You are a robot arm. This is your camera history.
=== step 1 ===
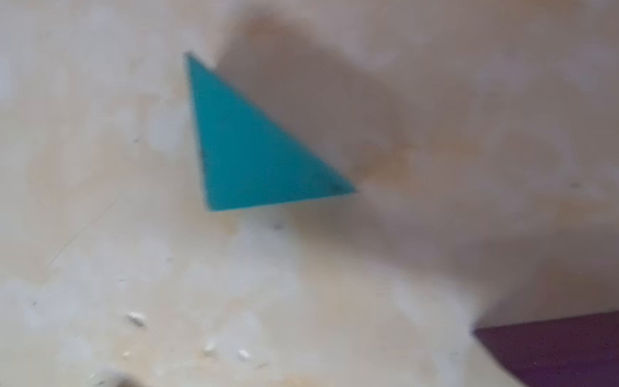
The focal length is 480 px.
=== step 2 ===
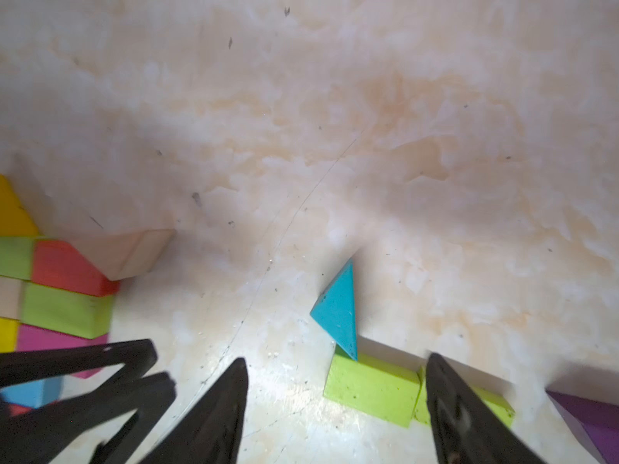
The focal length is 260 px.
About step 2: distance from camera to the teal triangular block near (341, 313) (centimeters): 16.1
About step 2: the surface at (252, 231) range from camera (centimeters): 20.0
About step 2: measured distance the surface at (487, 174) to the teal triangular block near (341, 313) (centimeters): 13.4
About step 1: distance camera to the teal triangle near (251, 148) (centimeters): 12.5
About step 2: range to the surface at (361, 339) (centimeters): 18.8
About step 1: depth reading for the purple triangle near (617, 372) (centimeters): 12.6
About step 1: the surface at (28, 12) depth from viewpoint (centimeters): 15.6
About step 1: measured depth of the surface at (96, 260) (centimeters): 15.7
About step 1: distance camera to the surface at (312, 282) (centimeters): 15.4
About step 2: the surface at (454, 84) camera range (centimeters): 17.5
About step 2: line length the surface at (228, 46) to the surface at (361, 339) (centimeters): 22.8
